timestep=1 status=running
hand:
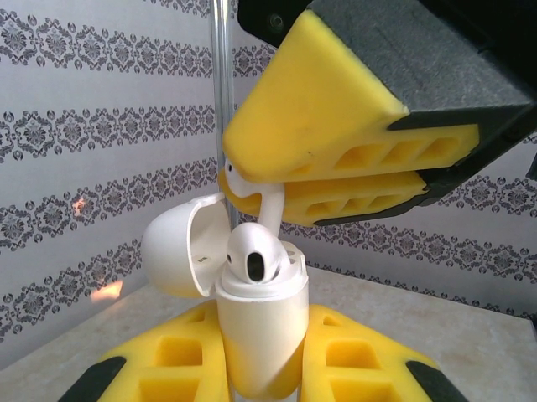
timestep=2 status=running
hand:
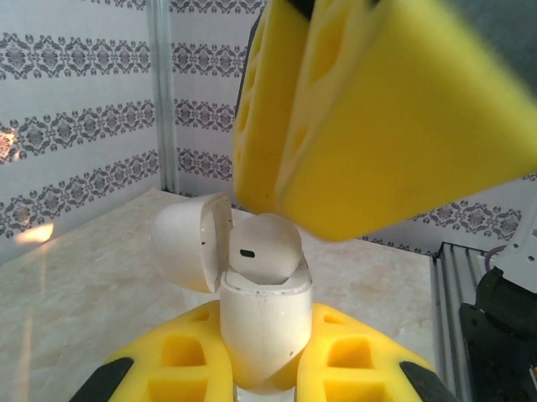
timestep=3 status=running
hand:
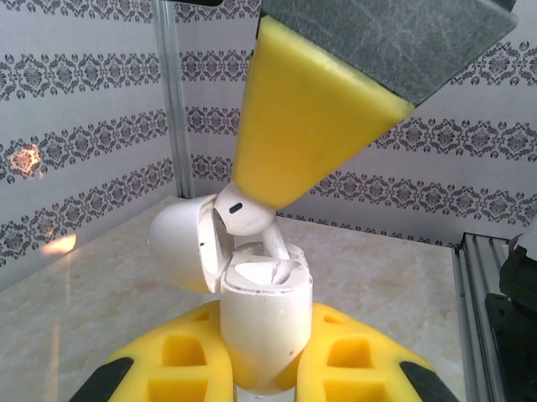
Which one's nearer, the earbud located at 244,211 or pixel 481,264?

The earbud located at 244,211, I think.

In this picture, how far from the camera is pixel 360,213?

78.8 cm, roughly.

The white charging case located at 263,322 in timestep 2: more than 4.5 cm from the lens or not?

Yes.

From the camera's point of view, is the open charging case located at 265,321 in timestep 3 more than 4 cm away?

Yes.

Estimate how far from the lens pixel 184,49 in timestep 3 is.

I'd estimate 82.3 cm.

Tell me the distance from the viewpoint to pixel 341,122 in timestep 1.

It's about 7.0 cm away.

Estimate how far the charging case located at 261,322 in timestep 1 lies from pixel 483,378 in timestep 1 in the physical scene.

I'd say 55.4 cm.

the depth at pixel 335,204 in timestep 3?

Around 80.8 cm.

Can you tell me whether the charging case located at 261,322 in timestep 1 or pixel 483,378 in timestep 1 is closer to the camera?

It's the charging case located at 261,322 in timestep 1.

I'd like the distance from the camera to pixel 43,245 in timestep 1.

Looks like 53.7 cm.

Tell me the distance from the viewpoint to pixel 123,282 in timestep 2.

55.2 cm or so.

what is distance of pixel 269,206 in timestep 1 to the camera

It's about 8.6 cm away.

